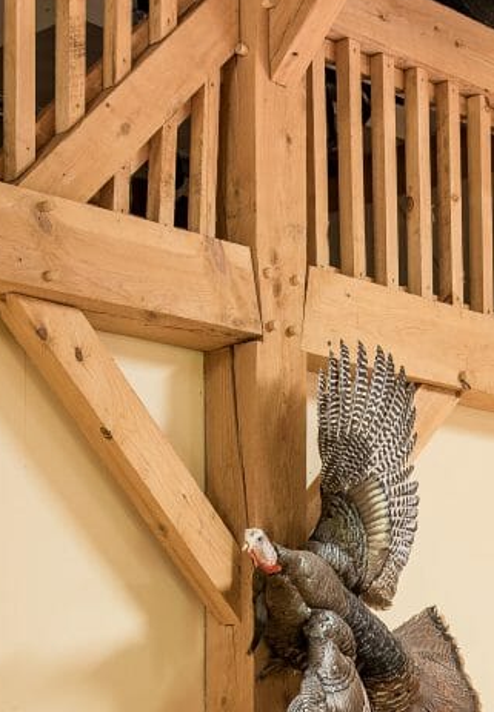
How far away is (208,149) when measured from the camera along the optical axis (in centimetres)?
407

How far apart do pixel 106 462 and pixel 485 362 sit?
1343 millimetres

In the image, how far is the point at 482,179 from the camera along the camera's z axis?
15.9 ft

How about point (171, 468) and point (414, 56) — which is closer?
point (171, 468)

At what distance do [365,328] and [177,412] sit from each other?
59cm

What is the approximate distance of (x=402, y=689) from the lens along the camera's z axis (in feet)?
13.3

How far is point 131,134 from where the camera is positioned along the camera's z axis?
386 cm

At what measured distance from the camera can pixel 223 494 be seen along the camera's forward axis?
4.02m

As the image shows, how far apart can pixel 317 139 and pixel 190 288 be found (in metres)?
0.69

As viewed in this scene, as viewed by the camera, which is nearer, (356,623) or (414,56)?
(356,623)

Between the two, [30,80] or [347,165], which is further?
[347,165]

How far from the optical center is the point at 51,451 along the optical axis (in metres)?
3.72

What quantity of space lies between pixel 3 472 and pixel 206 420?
652mm

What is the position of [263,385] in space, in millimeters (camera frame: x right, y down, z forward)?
(40, 70, 4019)

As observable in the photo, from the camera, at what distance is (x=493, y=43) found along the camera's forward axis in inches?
193

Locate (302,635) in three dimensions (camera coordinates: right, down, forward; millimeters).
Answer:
(125, 631, 3799)

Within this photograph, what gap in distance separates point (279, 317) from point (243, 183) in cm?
34

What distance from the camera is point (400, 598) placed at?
4.51 metres

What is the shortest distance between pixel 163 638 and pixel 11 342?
788 mm

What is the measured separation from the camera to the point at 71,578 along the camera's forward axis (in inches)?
146

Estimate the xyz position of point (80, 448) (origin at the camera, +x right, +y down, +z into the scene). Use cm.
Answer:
(-37, 21, 378)
